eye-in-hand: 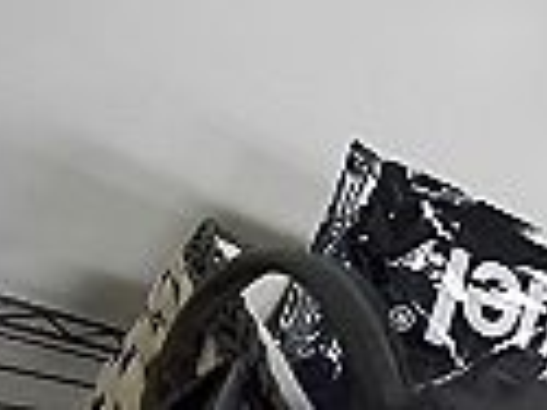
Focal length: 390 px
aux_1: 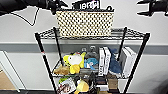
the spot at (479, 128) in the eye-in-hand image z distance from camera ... 47.1 cm
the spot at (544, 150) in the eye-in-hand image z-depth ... 51.5 cm
